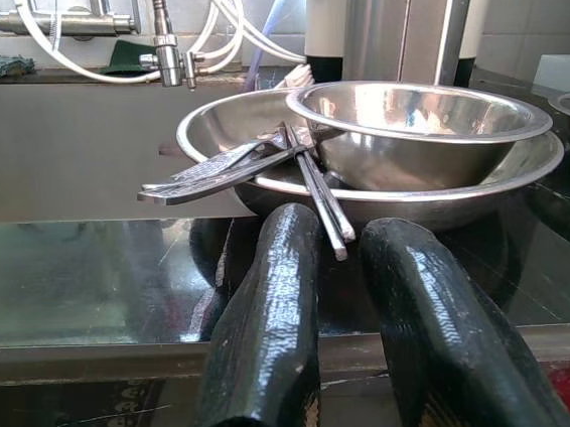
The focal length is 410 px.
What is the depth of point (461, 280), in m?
0.067
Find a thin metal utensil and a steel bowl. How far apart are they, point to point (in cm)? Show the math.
Thin metal utensil: at (339, 253), depth ≈ 11.1 cm
Steel bowl: at (411, 137), depth ≈ 16.9 cm
Difference in the image plane ≈ 5.6 cm
Depth difference = 16.9 - 11.1 = 5.8 cm
Distance = √(difference in the image plane² + depth difference²) = √(5.6² + 5.8²) = 8.1 cm
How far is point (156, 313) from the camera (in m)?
0.135
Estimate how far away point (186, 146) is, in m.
0.185
